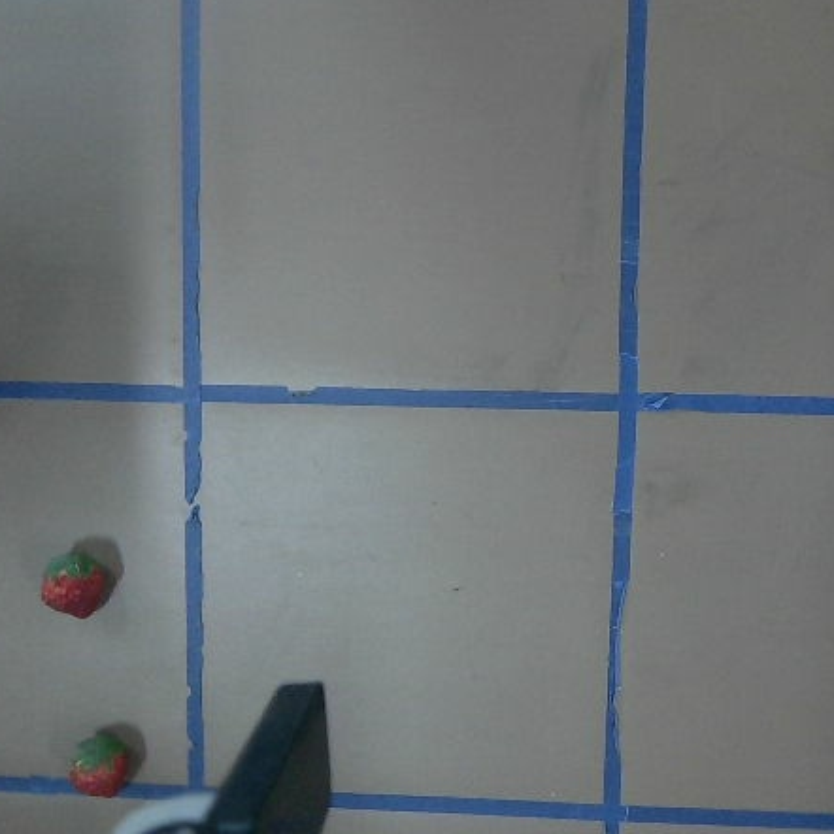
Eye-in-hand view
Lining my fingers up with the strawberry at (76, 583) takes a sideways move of 26 centimetres left.
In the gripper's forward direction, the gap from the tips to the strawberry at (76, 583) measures 31 centimetres.
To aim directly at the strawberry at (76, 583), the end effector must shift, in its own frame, down.
